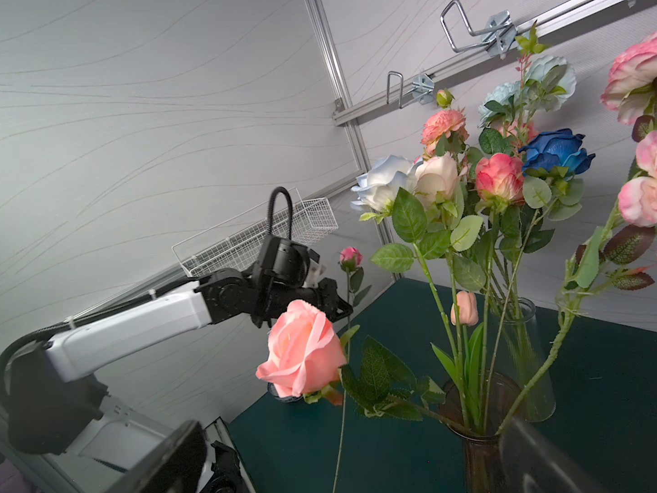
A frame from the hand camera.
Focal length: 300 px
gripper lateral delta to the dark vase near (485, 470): Right: 16.5 cm.
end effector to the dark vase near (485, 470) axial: 16.6 cm.
